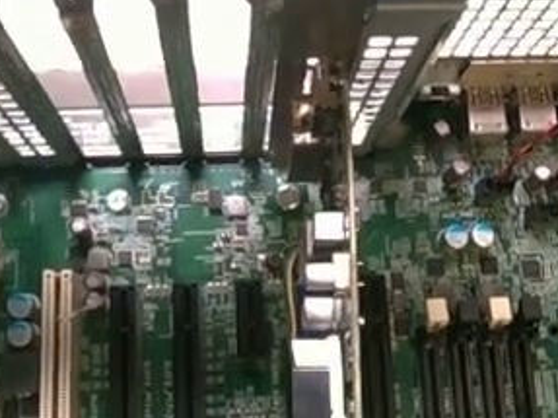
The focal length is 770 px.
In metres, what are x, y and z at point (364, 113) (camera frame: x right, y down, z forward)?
(0.026, -0.029, 0.230)

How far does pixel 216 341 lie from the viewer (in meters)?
0.254

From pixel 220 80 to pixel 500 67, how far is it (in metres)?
0.098

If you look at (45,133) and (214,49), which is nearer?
(214,49)

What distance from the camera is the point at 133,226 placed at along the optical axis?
26.1cm

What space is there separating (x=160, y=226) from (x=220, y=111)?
0.055 metres

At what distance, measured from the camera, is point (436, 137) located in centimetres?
27.1

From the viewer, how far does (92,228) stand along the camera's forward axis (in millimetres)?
260

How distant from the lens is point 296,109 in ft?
0.706

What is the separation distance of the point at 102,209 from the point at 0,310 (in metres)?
0.047

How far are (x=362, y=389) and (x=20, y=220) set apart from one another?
128 millimetres

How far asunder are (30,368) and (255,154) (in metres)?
0.102

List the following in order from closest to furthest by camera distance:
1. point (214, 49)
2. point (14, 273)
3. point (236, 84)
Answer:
point (214, 49) → point (236, 84) → point (14, 273)

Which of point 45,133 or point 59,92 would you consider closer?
point 59,92

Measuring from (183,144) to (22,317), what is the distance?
76 millimetres

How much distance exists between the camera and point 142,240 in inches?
10.24

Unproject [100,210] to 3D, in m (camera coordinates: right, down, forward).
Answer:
(-0.061, 0.001, 0.262)

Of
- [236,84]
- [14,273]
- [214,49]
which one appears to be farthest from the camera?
[14,273]

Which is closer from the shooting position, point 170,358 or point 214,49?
point 214,49

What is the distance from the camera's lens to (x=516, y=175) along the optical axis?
25.2 centimetres

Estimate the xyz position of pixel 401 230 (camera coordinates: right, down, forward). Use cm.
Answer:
(4.2, 0.7, 26.7)

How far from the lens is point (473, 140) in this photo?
10.51 inches

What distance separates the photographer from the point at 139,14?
0.168m
